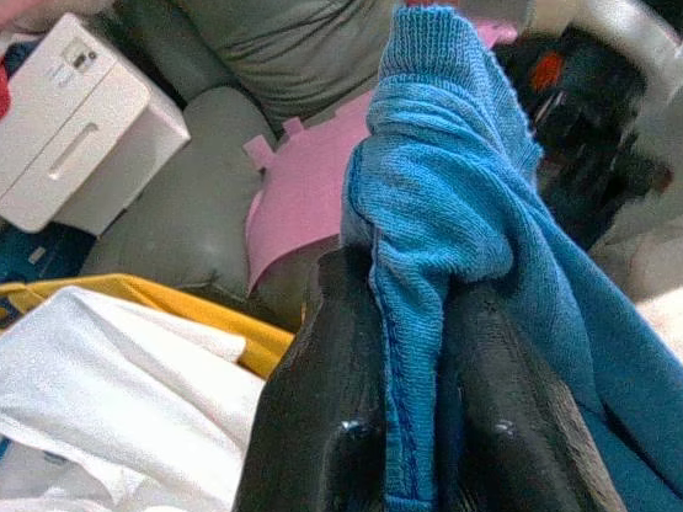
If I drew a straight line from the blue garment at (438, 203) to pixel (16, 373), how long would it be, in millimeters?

Roughly 673 mm

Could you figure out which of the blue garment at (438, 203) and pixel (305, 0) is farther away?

Pixel (305, 0)

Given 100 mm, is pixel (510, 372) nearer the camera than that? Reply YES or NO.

YES

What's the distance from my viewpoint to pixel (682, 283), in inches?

Roughly 34.7 in

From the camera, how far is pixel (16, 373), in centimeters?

Roughly 59.7 cm

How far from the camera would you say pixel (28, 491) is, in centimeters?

Roughly 61.3 cm

